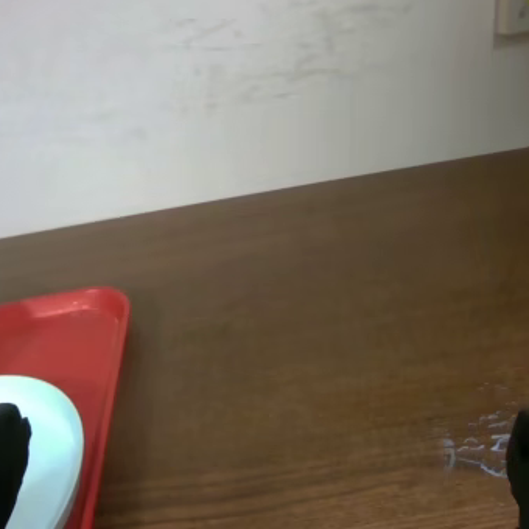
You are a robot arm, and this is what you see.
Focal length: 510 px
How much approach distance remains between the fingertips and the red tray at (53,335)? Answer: 0.281 meters
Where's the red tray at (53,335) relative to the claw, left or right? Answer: left
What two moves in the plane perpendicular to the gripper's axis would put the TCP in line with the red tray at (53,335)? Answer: 0.179 meters left, then 0.172 meters down
